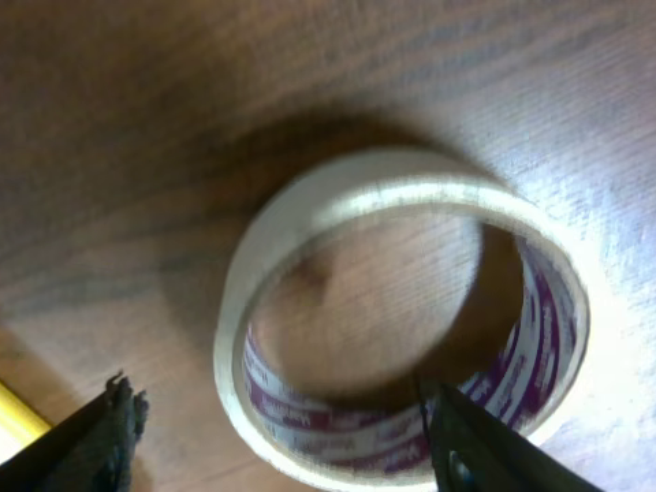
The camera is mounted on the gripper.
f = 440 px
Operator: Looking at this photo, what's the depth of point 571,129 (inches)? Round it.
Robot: roughly 4 in
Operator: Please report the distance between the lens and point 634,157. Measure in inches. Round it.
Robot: roughly 5 in
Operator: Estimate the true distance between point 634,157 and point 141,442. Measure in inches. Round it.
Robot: roughly 6 in
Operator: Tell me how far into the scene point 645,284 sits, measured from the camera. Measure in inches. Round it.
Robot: roughly 5 in
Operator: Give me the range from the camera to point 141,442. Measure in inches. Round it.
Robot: roughly 5 in
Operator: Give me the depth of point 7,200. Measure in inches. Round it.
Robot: roughly 4 in
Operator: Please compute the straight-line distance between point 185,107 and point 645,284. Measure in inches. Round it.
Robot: roughly 5 in
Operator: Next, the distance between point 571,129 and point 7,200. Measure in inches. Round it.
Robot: roughly 5 in
